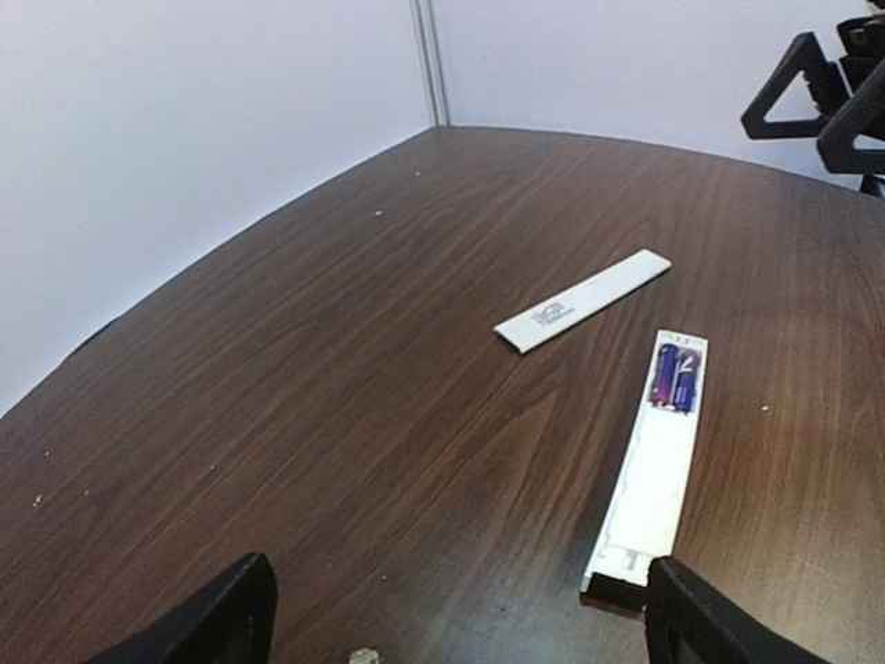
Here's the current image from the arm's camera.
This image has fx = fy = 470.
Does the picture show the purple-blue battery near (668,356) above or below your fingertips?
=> Above
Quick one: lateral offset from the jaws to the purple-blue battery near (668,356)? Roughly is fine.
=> 11 centimeters to the right
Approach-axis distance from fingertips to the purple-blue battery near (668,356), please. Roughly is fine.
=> About 15 centimeters
